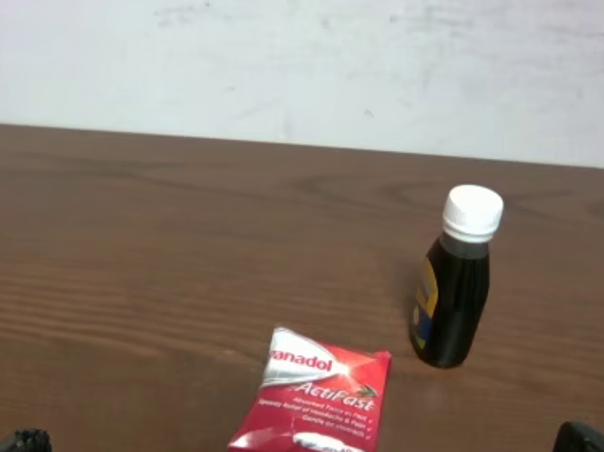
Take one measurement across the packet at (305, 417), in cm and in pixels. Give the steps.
Actual size ≈ 6.2 cm
Opposite edges: (252, 405), (377, 435)
Size in the image = √((377 - 252)² + (435 - 405)²) = 129 px
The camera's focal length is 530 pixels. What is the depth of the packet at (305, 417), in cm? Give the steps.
Depth = focal length · actual size / size in the image = 530 · 6.2 / 129 = 25.5 cm
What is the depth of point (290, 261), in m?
0.422
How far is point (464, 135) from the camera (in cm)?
57.3
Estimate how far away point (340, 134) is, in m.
0.589
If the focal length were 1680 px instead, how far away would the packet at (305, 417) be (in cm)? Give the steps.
Depth = focal length · actual size / size in the image = 1680 · 6.2 / 129 = 80.7 cm
